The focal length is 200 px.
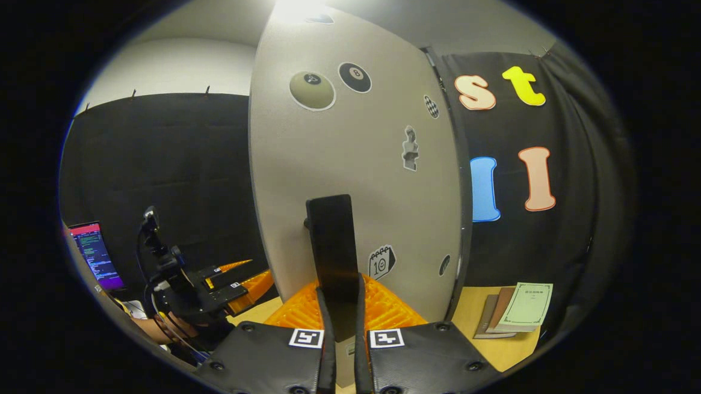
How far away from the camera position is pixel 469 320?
18.86 inches

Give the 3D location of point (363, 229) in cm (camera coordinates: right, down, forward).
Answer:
(1.1, 3.1, 16.0)

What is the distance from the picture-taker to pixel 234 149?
0.711 meters

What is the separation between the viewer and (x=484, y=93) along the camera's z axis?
0.598 m

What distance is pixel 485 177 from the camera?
0.654 metres

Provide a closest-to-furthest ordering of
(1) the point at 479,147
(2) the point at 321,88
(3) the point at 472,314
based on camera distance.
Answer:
(2) the point at 321,88, (3) the point at 472,314, (1) the point at 479,147

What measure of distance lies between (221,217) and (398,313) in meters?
0.802

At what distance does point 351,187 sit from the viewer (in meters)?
0.153

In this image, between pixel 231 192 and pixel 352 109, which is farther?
pixel 231 192

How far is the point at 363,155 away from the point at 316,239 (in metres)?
0.093

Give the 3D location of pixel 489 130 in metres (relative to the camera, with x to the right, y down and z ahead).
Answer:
(0.598, -0.322, 0.620)

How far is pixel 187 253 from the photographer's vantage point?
0.547m

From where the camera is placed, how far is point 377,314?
0.083 metres

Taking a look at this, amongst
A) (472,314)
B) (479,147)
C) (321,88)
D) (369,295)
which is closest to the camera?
(369,295)

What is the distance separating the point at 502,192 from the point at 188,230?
1.295m

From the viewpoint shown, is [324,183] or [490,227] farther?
[490,227]

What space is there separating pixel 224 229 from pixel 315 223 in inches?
30.02

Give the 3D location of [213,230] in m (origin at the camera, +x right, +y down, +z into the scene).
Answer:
(-0.561, 0.158, 0.632)

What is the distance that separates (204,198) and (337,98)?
2.493ft

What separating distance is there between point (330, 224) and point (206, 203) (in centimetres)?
77.2

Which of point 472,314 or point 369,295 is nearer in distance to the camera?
point 369,295

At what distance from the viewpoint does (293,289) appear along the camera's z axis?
0.367ft

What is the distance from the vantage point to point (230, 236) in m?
0.677
